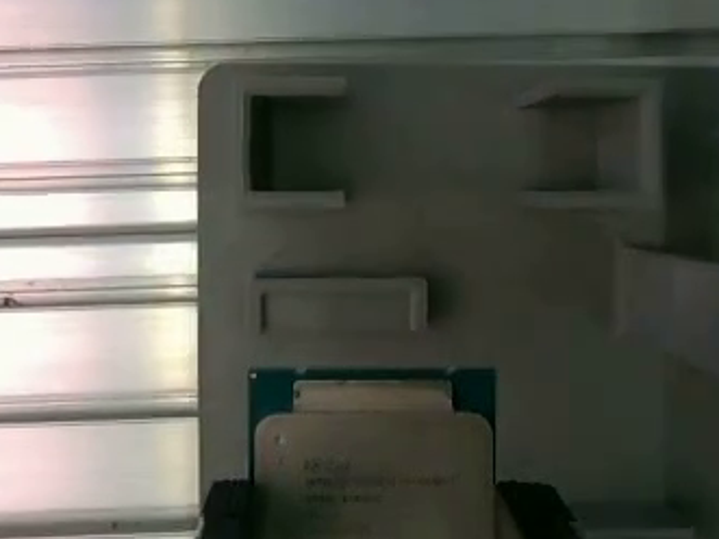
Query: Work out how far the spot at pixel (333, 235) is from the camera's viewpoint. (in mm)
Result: About 289 millimeters
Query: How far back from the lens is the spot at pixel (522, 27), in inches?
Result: About 11.5 inches
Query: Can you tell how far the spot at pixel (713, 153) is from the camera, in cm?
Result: About 29.5 centimeters
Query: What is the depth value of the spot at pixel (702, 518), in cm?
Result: About 30.9 centimeters
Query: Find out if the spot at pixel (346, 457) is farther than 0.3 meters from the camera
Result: Nope
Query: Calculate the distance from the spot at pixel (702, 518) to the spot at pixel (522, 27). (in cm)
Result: About 18.0 centimeters
